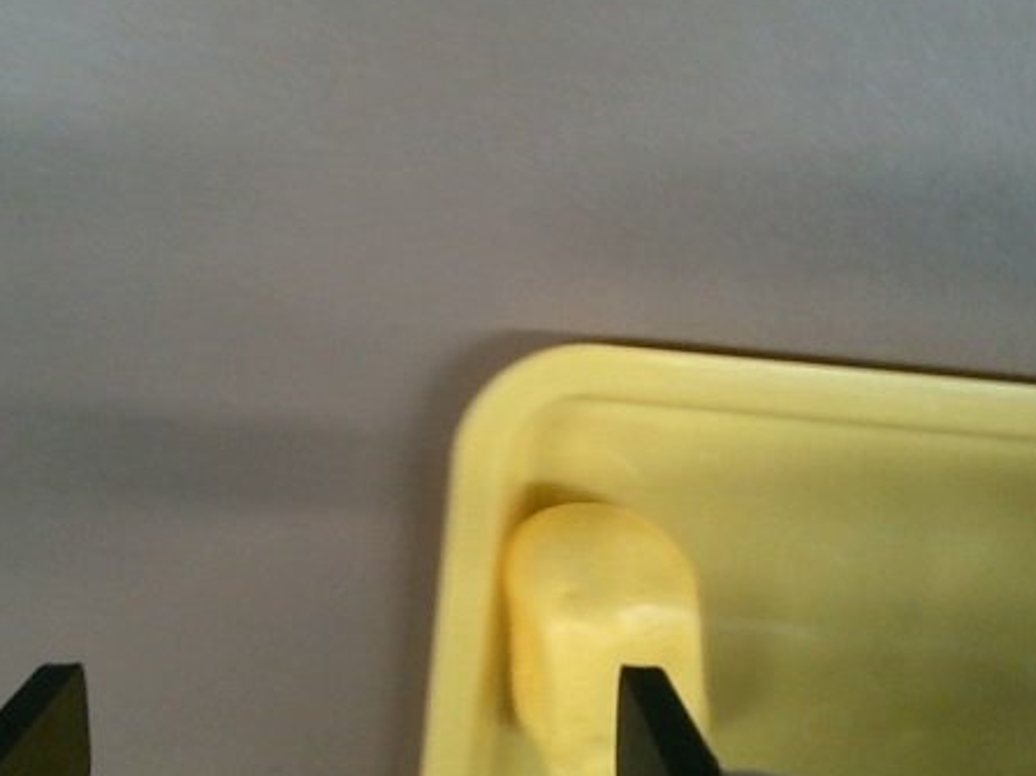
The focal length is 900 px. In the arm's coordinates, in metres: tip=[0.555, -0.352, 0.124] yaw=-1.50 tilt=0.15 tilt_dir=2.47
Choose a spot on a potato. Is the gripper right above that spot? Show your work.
Potato: pixel (589, 619)
Where the gripper would land: (414, 511)
Error right in the picture ≈ 0.051 m
Error up in the picture ≈ -0.017 m
Picture right, in the arm's axes = (cos(yaw), sin(yaw)) = (cos(-1.50), sin(-1.50)) = (0.071, -0.997)
Picture up, in the arm's axes = (-sin(yaw), cos(yaw)) = (0.997, 0.071)
Move = error right × picture right + error up × picture up = 0.051 × (0.071, -0.997) + (-0.017) × (0.997, 0.071) = (-0.013, -0.052) m
Target = tip + move = (0.555, -0.352) + (-0.013, -0.052) = (0.542, -0.404) m
Length of the move = √((-0.013)² + (-0.052)²) = 0.054 m
Lined up (within 0.02 m)? 0.054 ≥ 0.02, so no
